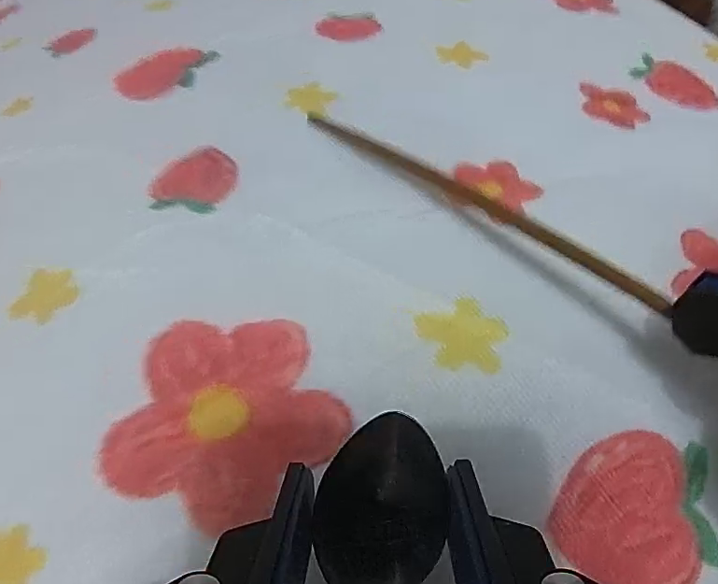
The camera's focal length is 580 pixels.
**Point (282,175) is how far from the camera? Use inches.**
It's roughly 8.3 in from the lens.

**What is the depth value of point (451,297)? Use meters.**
It's roughly 0.175 m from the lens.

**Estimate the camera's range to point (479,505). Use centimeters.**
That's 9.9 cm.

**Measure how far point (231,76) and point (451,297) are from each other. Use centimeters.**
About 16.3 cm.

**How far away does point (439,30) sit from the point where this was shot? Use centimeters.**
Approximately 28.5 cm.

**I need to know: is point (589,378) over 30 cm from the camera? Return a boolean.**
false

